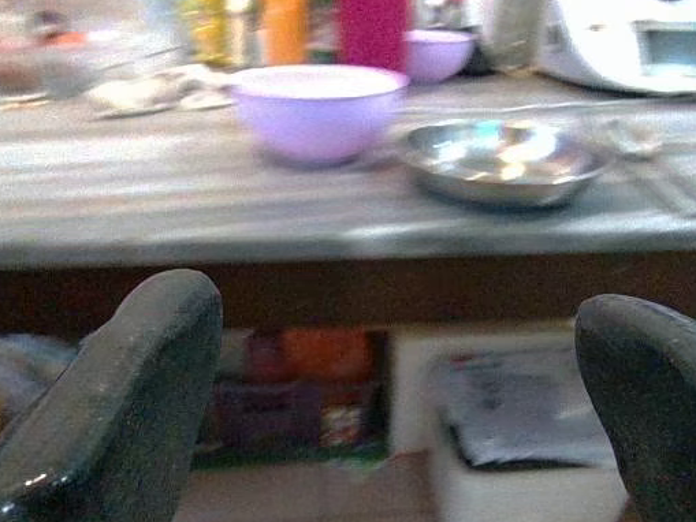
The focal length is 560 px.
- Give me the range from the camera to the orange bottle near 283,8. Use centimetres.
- 68.1 cm
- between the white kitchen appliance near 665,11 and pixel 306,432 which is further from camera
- pixel 306,432
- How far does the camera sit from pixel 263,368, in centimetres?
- 99.3 cm
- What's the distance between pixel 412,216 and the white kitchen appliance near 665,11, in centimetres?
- 60.5 cm
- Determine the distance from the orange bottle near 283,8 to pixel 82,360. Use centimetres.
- 69.1 cm
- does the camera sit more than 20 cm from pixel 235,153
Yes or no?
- yes
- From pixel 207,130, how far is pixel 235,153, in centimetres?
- 8.9 cm
